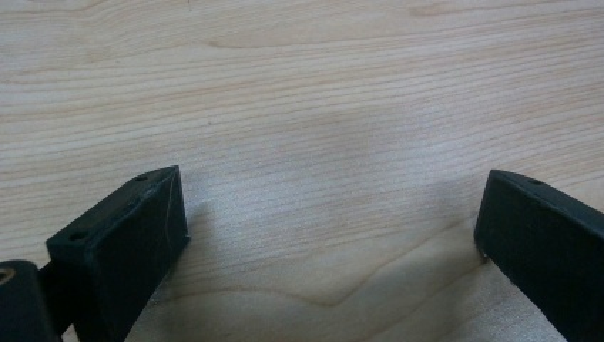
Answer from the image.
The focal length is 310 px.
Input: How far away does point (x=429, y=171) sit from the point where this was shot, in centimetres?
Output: 10.6 centimetres
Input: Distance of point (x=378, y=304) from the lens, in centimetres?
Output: 8.8 centimetres
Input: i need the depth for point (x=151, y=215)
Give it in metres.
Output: 0.072 metres
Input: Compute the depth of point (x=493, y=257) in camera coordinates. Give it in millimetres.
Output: 86 millimetres
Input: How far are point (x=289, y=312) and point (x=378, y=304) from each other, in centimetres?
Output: 2.5 centimetres
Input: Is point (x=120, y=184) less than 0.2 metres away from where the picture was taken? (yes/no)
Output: Yes
